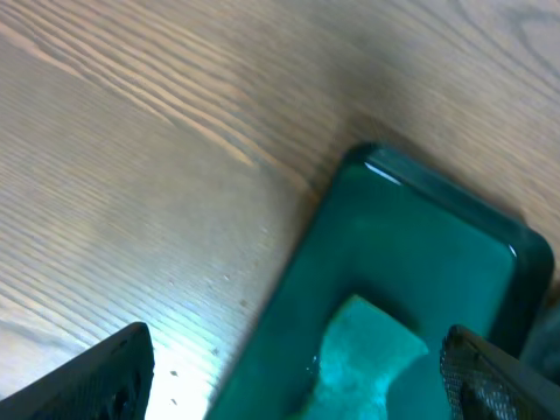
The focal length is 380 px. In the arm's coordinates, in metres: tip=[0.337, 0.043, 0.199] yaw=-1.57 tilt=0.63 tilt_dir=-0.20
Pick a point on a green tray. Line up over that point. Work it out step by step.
Green tray: pixel (407, 245)
Where the gripper would land: (258, 294)
Offset right in the image ≈ 0.121 m
Offset up in the image ≈ 0.040 m
Image right, in the arm's axes = (cos(yaw), sin(yaw)) = (cos(-1.57), sin(-1.57)) = (0.001, -1.000)
Image up, in the arm's axes = (-sin(yaw), cos(yaw)) = (1.000, 0.001)
Move = offset right * image right + offset up * image up = 0.121 * (0.001, -1.000) + 0.040 * (1.000, 0.001) = (0.040, -0.121) m
New position = tip + move = (0.337, 0.043) + (0.040, -0.121) = (0.377, -0.078) m
Distance to move = sqrt(0.040^2 + (-0.121)^2) = 0.127 m
Lined up before the move (within 0.02 m)? 0.127 >= 0.02, so no
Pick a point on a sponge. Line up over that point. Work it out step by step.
Sponge: pixel (371, 348)
Where the gripper would land: (258, 294)
Offset right in the image ≈ 0.082 m
Offset up in the image ≈ -0.037 m
Image right, in the arm's axes = (cos(yaw), sin(yaw)) = (cos(-1.57), sin(-1.57)) = (0.001, -1.000)
Image up, in the arm's axes = (-sin(yaw), cos(yaw)) = (1.000, 0.001)
Move = offset right * image right + offset up * image up = 0.082 * (0.001, -1.000) + (-0.037) * (1.000, 0.001) = (-0.037, -0.082) m
New position = tip + move = (0.337, 0.043) + (-0.037, -0.082) = (0.300, -0.039) m
Distance to move = sqrt((-0.037)^2 + (-0.082)^2) = 0.090 m
Lined up before the move (within 0.02 m)? 0.090 >= 0.02, so no
